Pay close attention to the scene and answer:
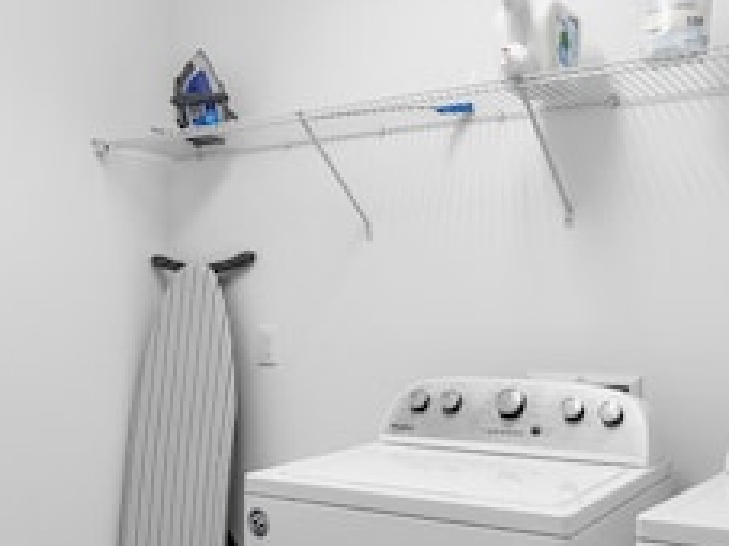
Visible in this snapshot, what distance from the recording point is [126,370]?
2.70m

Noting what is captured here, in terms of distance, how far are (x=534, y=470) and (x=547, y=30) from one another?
891 millimetres

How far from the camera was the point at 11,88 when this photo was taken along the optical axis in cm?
245

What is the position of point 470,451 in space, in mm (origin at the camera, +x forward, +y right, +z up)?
(1928, 225, -377)

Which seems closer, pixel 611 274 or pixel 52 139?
pixel 611 274

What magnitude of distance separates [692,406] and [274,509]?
90 cm

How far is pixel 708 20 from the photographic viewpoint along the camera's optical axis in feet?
5.64

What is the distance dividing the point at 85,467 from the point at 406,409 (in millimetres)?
1014

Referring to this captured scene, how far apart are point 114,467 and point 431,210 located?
45.9 inches

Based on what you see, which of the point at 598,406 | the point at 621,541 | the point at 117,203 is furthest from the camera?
the point at 117,203

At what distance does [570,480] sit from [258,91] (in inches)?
60.4

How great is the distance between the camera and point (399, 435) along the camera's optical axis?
6.73 ft

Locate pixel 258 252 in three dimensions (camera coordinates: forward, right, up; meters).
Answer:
(2.65, -0.29, 0.05)

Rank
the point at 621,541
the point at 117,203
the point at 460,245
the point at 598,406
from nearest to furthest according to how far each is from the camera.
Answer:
1. the point at 621,541
2. the point at 598,406
3. the point at 460,245
4. the point at 117,203

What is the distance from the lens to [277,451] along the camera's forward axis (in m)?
2.56

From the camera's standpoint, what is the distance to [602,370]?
2.04 m

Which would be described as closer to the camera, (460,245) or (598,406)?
(598,406)

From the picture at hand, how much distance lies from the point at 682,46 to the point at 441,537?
0.99 meters

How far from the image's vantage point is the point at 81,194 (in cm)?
261

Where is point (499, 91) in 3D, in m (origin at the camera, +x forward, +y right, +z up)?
(2.11, 0.31, 0.40)

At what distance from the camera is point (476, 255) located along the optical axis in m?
2.25

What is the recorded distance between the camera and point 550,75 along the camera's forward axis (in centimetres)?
184
